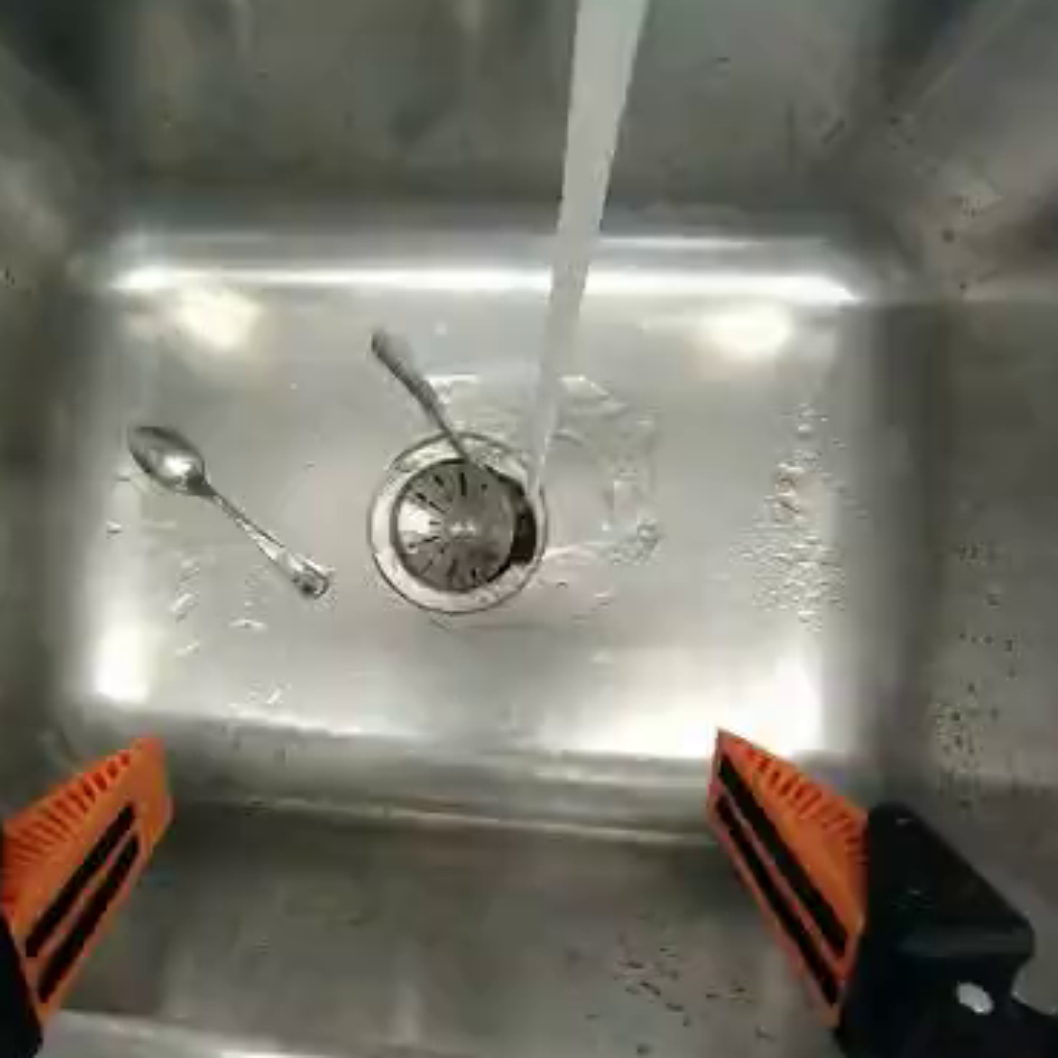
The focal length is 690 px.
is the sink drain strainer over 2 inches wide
Yes

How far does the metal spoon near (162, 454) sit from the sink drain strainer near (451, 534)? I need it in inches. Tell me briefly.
About 7.6 inches apart.

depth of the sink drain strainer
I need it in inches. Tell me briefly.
Roughly 17.3 inches from the viewpoint.

